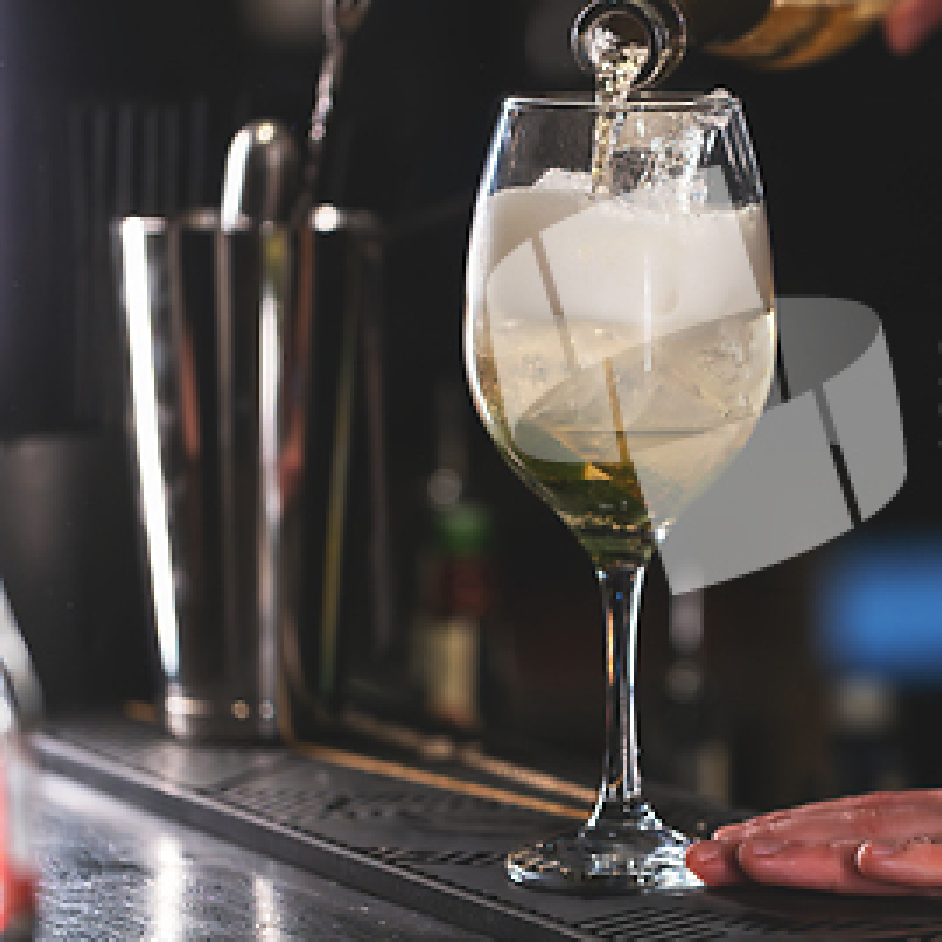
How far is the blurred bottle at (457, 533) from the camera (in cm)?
163.0
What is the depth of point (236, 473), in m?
1.24
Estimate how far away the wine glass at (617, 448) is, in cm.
104.1
